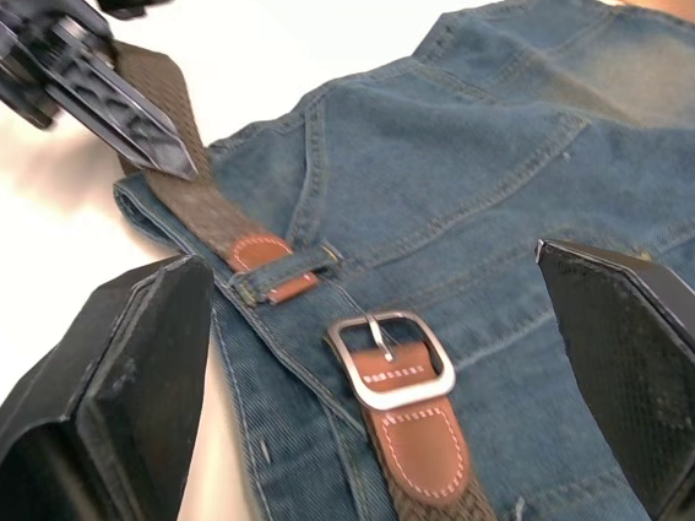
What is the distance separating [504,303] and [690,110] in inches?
8.85

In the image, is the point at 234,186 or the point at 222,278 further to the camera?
the point at 234,186

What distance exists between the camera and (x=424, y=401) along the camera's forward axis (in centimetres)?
17.4

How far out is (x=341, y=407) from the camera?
178 mm

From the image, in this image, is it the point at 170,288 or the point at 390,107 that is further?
the point at 390,107

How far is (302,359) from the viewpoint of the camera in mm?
192

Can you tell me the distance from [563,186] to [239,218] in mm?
179

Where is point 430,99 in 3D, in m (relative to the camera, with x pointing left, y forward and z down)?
(-0.057, 0.332, -0.111)

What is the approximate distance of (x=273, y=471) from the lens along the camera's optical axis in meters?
0.166

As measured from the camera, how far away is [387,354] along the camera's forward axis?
7.30 inches

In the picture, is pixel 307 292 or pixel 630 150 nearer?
pixel 307 292

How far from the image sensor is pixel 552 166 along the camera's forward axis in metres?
0.282

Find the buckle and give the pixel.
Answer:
(389, 358)

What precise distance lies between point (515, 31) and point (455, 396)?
0.336 m

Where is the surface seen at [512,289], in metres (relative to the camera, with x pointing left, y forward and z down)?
(-0.075, 0.221, 0.013)

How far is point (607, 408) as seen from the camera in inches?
3.13

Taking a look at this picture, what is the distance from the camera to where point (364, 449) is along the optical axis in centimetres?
16.9

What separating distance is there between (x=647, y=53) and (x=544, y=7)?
99 mm
